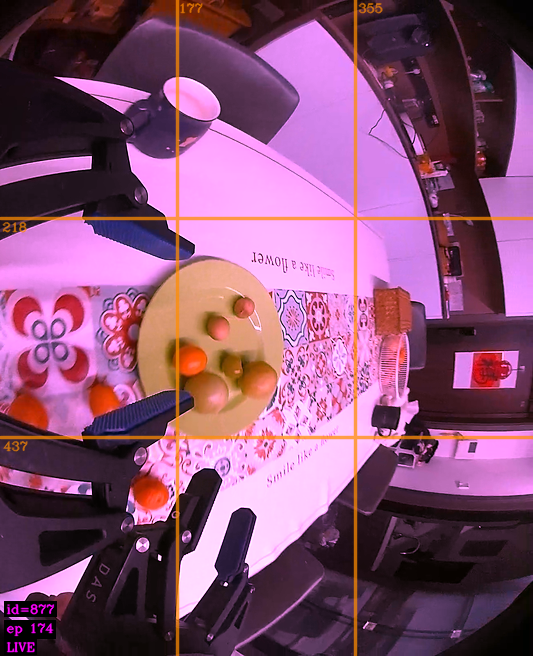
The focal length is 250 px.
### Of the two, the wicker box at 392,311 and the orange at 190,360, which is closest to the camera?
the orange

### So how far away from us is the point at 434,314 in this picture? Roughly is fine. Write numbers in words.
one hundred forty-five centimetres

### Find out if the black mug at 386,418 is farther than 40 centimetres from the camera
yes

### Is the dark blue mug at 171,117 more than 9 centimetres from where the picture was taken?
yes

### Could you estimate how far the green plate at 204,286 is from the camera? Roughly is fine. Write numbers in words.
twenty-nine centimetres

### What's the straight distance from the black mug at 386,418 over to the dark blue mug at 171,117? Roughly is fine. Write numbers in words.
ninety-three centimetres

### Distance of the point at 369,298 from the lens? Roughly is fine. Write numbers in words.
seventy-five centimetres

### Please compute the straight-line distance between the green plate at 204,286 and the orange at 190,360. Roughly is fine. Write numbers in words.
nine centimetres

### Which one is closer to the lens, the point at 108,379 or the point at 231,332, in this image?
the point at 108,379

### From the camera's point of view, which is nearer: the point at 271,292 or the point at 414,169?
the point at 271,292

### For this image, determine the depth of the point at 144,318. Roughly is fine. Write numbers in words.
twenty-three centimetres

